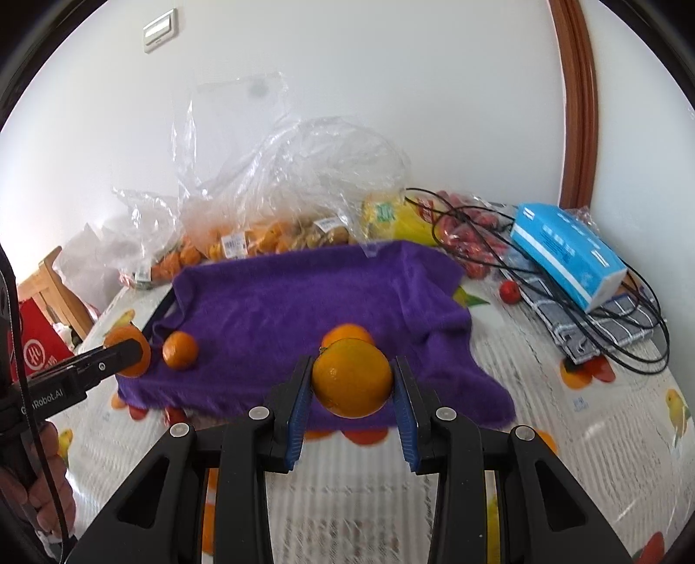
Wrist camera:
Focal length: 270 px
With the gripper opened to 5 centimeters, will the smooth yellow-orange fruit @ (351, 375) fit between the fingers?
yes
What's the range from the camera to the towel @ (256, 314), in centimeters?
30.0 centimeters
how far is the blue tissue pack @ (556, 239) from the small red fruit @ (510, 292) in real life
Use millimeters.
90 millimeters
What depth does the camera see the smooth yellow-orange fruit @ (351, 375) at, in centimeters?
9.9 centimeters
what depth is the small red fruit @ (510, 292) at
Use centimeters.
26.3 centimeters
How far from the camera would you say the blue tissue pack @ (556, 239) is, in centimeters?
24.2 centimeters
